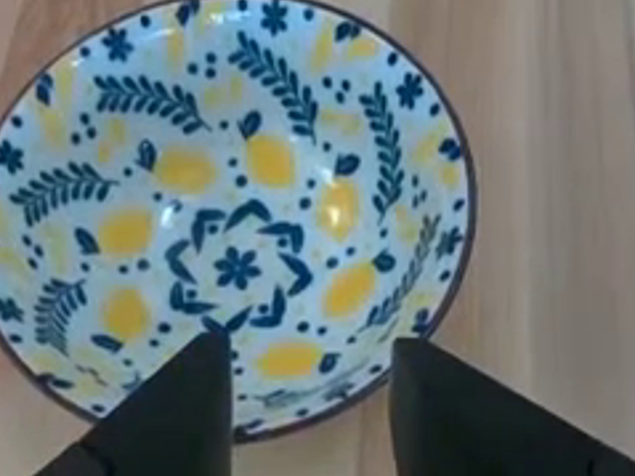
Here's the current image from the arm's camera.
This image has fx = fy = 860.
**Estimate how far from the lens the floral mini bowl at (227, 203) is. [millimeters]**
251 mm

**Point (205, 216) is how far from the camera, in millimeters?**
250 mm

**Taking depth into account, what's the distance between the floral mini bowl at (227, 203) and point (495, 46), in millimeters?**
104 mm

**How far is point (163, 331) from me, looking through this camera, in millimeters?**
233 mm

**Estimate the distance from the camera to point (527, 336). [millimeters]**
240 mm

**Depth to point (628, 59), please. [millimeters]**
279 mm

**Is the camera closer to point (184, 54) than to point (495, 46)?**
Yes

**Tell me the distance from the viewpoint to point (152, 81). [millimeters]**
238 mm

